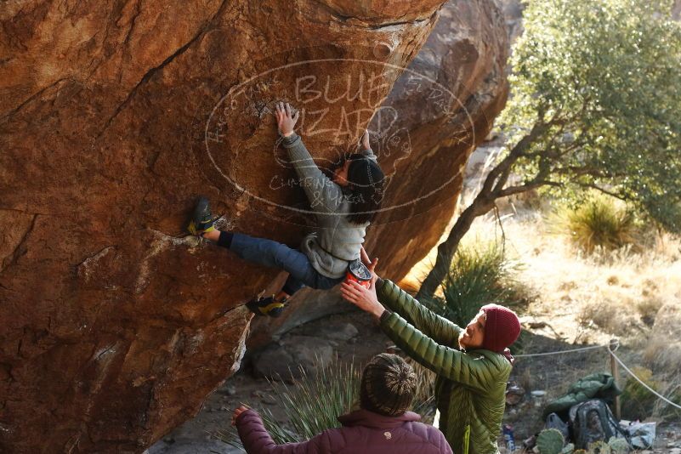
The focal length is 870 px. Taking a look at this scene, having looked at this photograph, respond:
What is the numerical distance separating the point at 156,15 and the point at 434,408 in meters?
4.96

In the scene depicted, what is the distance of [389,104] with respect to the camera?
733cm

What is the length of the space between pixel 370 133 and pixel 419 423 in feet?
11.5

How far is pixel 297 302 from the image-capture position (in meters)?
9.20

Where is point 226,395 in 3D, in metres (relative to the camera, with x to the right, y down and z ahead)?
(-1.11, 1.64, 8.44)

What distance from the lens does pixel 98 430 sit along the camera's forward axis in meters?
5.57

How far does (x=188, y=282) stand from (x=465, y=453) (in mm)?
1952

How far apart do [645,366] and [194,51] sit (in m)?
6.91

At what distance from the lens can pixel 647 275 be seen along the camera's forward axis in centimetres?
1269

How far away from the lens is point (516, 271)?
12422 mm

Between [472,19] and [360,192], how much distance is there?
14.3 feet

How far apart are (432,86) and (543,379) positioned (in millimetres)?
3560

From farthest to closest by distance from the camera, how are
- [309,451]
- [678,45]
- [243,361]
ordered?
[678,45] > [243,361] > [309,451]

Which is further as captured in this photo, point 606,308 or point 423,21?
point 606,308

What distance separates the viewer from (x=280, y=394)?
26.8ft

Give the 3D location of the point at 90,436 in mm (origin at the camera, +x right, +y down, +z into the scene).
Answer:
(-1598, 1340, 5559)

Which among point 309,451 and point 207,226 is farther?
point 207,226

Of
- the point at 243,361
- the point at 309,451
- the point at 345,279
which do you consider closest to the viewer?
the point at 309,451

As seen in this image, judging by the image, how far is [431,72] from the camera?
7.83 meters

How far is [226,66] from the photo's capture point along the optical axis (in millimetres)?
4523

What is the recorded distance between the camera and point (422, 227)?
33.5 feet

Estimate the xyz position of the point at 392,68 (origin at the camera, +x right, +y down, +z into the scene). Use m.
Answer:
(0.29, -0.88, 4.80)

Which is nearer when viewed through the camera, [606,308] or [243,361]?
[243,361]
